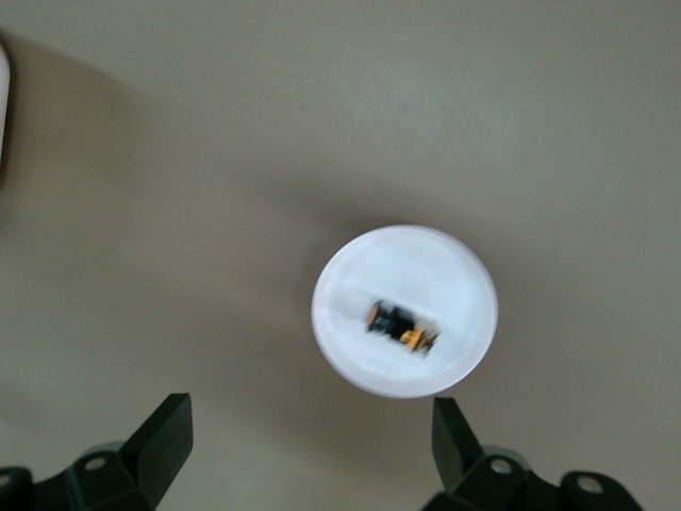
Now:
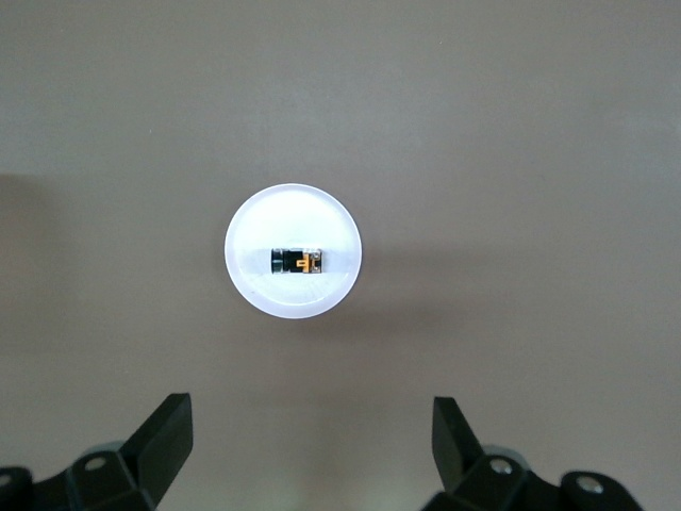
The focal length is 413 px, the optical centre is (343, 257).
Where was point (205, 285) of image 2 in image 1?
[276, 301]
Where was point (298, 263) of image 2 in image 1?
[405, 334]
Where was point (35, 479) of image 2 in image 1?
on the gripper
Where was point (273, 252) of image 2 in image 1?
[380, 308]
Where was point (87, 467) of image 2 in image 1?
on the gripper
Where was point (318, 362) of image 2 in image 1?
[368, 440]
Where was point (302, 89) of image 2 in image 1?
[508, 118]
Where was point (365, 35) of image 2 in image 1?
[631, 80]
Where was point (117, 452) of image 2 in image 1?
on the gripper
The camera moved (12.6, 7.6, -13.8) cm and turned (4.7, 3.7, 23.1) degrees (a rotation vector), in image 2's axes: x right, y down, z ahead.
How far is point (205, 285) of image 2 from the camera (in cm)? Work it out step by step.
In image 1: (276, 301)
Lens distortion: small
With the camera's turn undone = (276, 301) rotated by (-4.7, -3.7, -23.1) degrees = (278, 364)
Parallax in y = 364 − 285 = 79 px
Pixels from centre = 364 − 257 = 107 px
Depth = (focal length × move down − pixels from centre × move ahead) / parallax = (413 × 7.6 − 107 × (-13.8)) / 79 = (3138.8 − (-1476.6)) / 79 = 4615.4 / 79 = 58.4 cm
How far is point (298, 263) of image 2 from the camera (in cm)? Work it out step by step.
In image 1: (405, 334)
Lens distortion: small
With the camera's turn undone = (405, 334) rotated by (-4.7, -3.7, -23.1) degrees = (411, 342)
Parallax in x = 411 − 298 = 113 px
Pixels from centre = 411 − 343 = 68 px
Depth = (focal length × move right − pixels from centre × move ahead) / parallax = (413 × 12.6 − 68 × (-13.8)) / 113 = (5203.8 − (-938.4)) / 113 = 6142.2 / 113 = 54.4 cm
